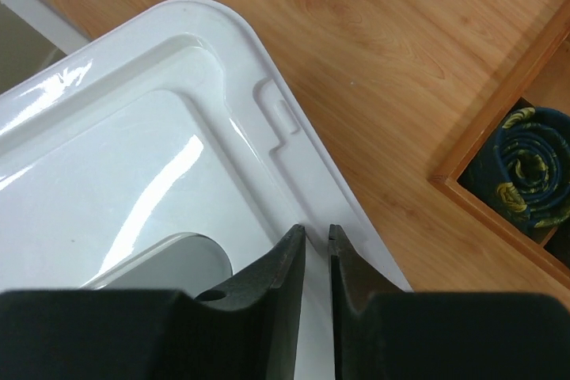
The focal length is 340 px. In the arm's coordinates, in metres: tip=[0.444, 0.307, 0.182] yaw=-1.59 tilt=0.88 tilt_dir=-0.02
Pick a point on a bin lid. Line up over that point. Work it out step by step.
Bin lid: at (161, 148)
Going straight down, the gripper lands at: (316, 232)
Error right in the image ≈ -0.070 m
Error up in the image ≈ 0.037 m
Image right, in the arm's axes = (cos(yaw), sin(yaw)) = (cos(-1.59), sin(-1.59)) = (-0.019, -1.000)
Image up, in the arm's axes = (-sin(yaw), cos(yaw)) = (1.000, -0.019)
Move = error right * image right + error up * image up = -0.070 * (-0.019, -1.000) + 0.037 * (1.000, -0.019) = (0.038, 0.069) m
Target = tip + move = (0.444, 0.307) + (0.038, 0.069) = (0.482, 0.376) m
Length of the move = sqrt(0.038^2 + 0.069^2) = 0.079 m
Lined up to begin with (within 0.02 m)? 0.079 >= 0.02, so no
